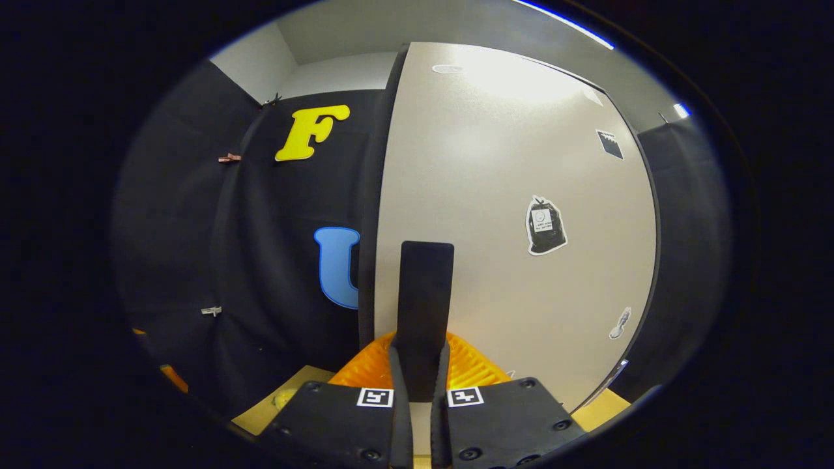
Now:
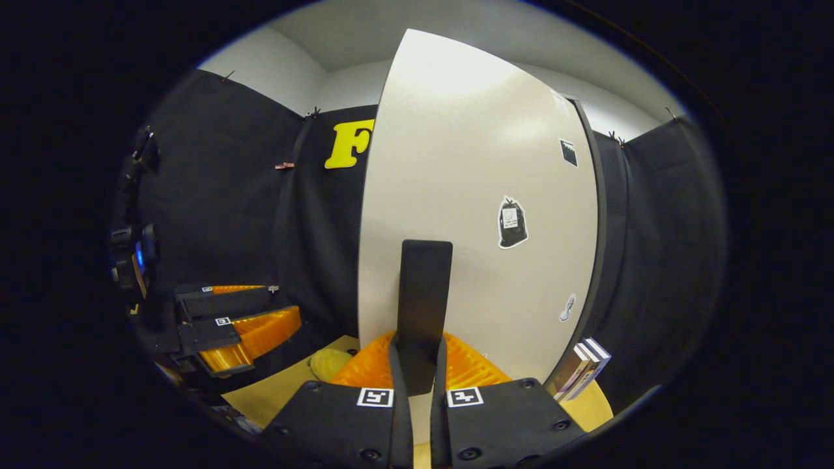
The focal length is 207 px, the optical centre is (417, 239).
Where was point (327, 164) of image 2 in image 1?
[278, 156]
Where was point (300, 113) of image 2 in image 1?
[259, 100]
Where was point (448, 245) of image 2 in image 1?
moved
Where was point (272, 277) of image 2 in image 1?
[212, 296]
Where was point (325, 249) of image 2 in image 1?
[270, 262]
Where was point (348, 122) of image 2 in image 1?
[310, 109]
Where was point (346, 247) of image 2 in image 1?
[295, 259]
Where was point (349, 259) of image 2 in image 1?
[300, 275]
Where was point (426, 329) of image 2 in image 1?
moved
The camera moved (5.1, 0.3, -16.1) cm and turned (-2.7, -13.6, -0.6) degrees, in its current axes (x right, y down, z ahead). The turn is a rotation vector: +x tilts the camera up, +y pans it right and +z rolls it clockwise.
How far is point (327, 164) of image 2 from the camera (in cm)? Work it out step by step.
Match in image 1: (278, 156)
Lens distortion: too large to triangulate
Depth by eye: about 83.0 cm
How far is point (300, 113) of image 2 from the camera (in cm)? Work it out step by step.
Match in image 1: (259, 100)
Lens distortion: too large to triangulate
Depth by eye: about 81.8 cm
